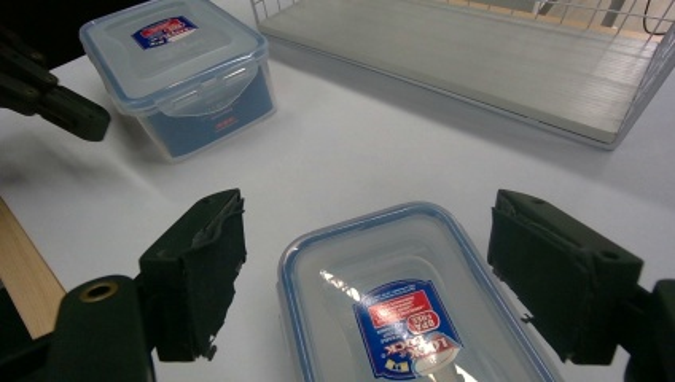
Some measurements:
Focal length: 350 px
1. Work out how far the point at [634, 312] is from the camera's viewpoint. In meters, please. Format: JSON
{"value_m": 0.063}
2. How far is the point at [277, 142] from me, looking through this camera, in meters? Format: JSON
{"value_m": 0.305}
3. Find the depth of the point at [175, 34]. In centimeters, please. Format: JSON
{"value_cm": 30.2}
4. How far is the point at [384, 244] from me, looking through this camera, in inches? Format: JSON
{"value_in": 6.6}
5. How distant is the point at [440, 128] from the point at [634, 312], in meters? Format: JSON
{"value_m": 0.245}
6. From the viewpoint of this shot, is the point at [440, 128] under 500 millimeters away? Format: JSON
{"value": true}
